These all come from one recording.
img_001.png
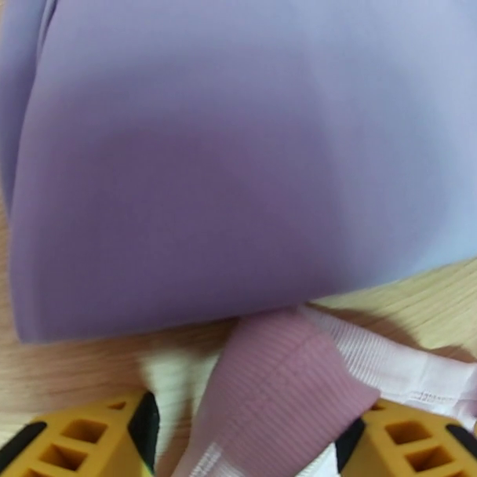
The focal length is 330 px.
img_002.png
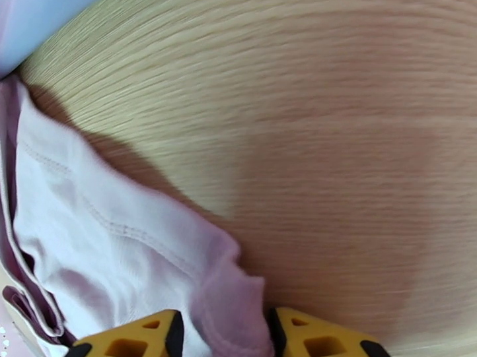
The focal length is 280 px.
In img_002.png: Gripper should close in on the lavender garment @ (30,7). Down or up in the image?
up
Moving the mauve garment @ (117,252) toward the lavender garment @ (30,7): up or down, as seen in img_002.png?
up
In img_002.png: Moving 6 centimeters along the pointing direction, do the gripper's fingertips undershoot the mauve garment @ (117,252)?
No
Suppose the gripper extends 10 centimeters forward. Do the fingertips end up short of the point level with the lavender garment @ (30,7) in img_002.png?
No
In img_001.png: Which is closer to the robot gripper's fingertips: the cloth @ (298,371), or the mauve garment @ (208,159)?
cloth
